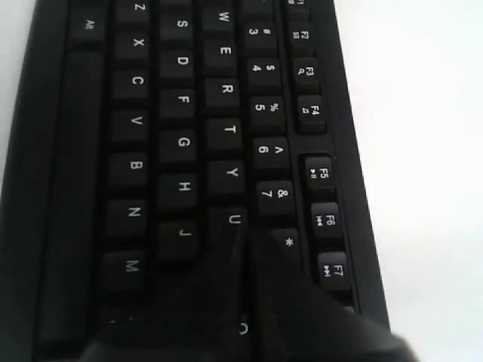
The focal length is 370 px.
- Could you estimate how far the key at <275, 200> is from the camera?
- 0.14 metres
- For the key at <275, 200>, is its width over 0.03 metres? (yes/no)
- no
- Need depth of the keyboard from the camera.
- 0.15 metres
